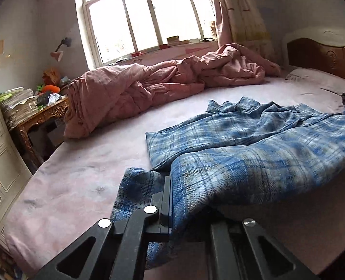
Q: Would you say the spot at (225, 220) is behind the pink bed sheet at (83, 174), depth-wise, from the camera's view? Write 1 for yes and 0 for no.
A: 0
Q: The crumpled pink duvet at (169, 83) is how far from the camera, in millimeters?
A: It's about 794 millimeters away.
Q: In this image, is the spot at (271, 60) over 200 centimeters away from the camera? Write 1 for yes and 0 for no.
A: 0
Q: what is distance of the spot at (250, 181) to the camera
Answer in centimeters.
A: Looks like 8.1 centimeters.
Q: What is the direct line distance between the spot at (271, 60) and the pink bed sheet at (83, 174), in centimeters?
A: Straight line: 166.1 centimeters.
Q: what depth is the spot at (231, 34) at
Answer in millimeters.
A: 1025 millimeters from the camera.
